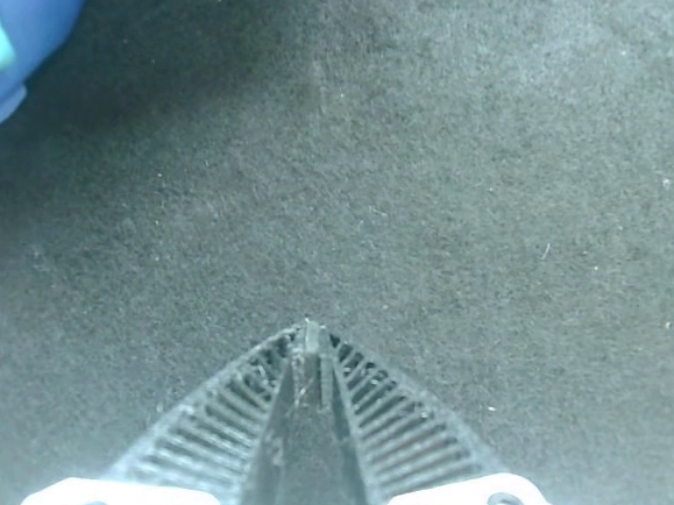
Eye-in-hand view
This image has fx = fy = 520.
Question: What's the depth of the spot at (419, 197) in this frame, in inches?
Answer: 5.4 inches

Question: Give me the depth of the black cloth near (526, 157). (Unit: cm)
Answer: 13.5 centimetres

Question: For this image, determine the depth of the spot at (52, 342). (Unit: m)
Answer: 0.145 metres

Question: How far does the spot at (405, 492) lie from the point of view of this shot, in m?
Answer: 0.077 metres

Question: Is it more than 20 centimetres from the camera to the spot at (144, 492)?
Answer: No

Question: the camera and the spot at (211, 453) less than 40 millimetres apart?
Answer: No

